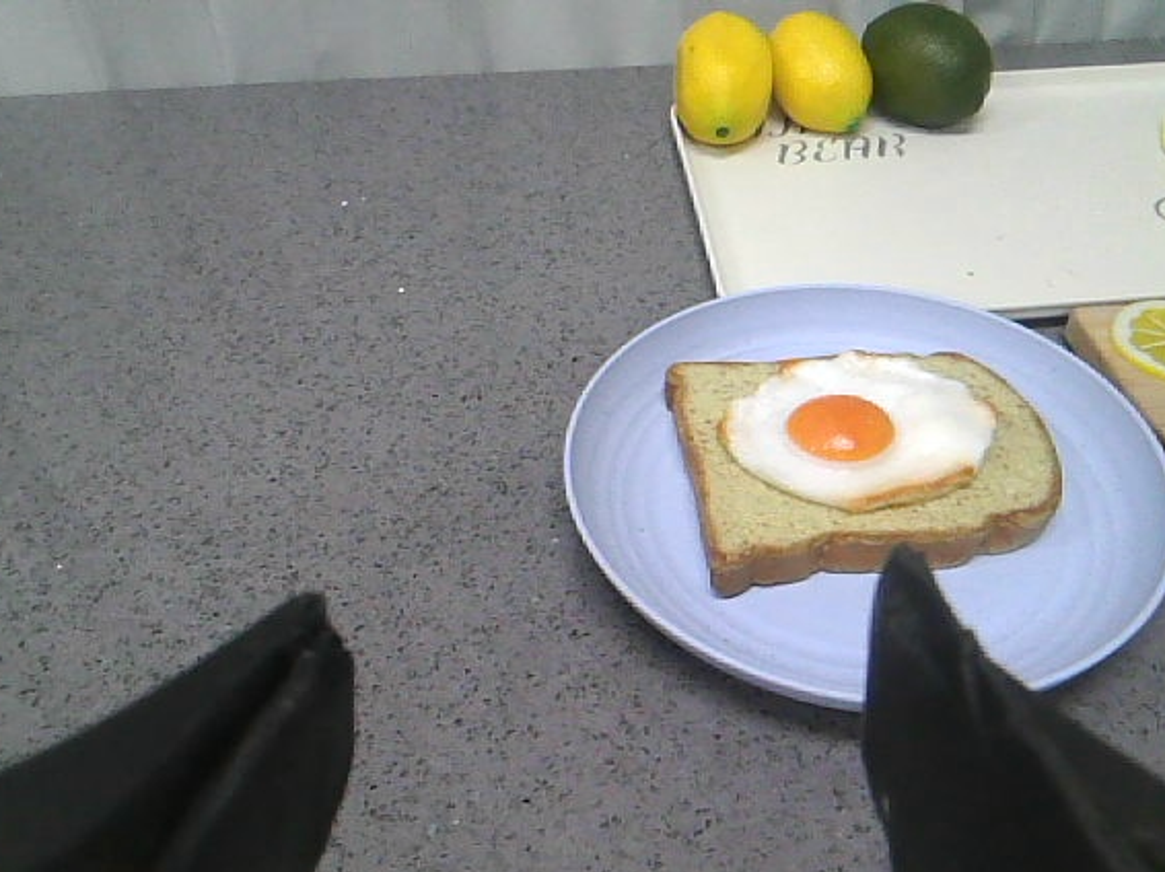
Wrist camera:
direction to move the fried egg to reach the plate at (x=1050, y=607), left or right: right
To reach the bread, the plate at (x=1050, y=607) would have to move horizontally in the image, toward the left.
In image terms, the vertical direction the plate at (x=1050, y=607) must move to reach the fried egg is up.
